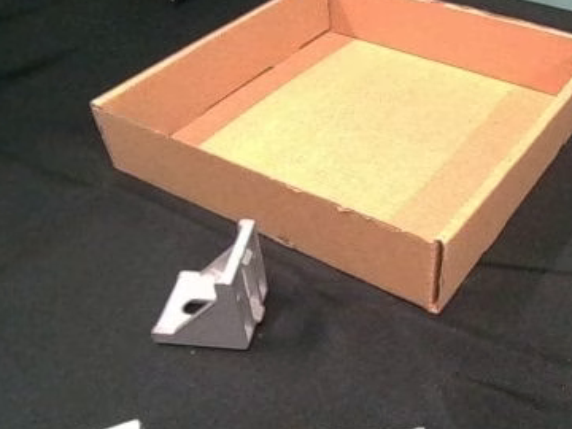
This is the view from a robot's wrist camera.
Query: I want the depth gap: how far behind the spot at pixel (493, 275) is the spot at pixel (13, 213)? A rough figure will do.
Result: 0.06 meters
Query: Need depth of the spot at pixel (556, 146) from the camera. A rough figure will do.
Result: 0.32 meters
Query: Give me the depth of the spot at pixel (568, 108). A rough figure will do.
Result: 0.31 meters
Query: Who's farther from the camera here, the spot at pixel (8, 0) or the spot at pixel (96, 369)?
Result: The spot at pixel (8, 0)
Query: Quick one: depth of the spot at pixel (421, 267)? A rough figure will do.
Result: 0.24 meters
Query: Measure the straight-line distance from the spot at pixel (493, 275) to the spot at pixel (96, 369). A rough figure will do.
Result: 0.17 meters
